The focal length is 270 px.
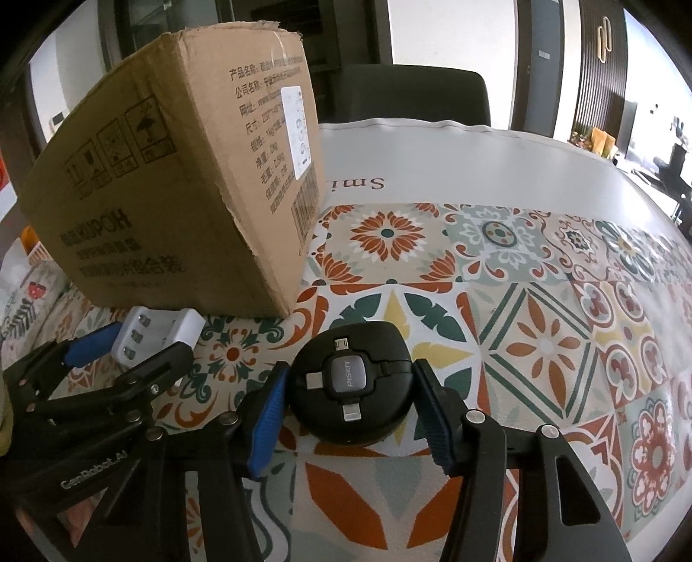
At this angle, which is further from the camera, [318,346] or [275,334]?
[275,334]

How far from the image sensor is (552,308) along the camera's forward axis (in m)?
0.14

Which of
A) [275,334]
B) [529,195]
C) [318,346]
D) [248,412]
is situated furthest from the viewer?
[529,195]

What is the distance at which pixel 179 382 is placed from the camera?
0.13 meters

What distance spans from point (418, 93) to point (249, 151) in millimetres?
606

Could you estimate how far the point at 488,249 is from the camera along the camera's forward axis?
0.17m

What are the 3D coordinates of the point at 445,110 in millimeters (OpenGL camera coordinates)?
(224, 439, -482)

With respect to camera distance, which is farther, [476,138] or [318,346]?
[476,138]

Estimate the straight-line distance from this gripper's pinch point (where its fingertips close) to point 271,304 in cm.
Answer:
5.5

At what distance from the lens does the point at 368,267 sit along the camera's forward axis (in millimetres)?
172

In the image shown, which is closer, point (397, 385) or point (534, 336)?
point (397, 385)

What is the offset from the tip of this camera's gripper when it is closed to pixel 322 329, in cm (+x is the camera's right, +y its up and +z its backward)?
(-1.6, 1.9, -1.8)

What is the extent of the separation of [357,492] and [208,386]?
9.6 cm

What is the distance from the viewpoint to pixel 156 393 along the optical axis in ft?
0.30

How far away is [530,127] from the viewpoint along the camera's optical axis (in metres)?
2.25

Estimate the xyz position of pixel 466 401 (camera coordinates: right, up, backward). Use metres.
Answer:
(0.055, -0.050, -0.112)

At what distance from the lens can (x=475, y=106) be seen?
0.46 meters

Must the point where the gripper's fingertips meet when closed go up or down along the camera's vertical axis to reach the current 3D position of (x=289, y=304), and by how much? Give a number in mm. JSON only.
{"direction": "up", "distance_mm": 33}

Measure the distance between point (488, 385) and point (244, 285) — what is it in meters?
0.13

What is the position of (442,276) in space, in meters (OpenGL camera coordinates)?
(0.059, 0.014, -0.162)

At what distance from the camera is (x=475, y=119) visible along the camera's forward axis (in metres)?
0.47

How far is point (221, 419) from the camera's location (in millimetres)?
72

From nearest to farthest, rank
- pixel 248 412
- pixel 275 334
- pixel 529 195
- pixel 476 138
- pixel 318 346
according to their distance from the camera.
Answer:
1. pixel 248 412
2. pixel 318 346
3. pixel 275 334
4. pixel 529 195
5. pixel 476 138

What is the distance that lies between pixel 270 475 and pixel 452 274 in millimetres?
154

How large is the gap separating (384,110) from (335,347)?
2.032ft

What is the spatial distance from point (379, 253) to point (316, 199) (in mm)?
69

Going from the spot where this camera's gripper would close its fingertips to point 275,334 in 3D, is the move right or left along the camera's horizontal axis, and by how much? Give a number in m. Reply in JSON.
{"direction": "left", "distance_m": 0.044}
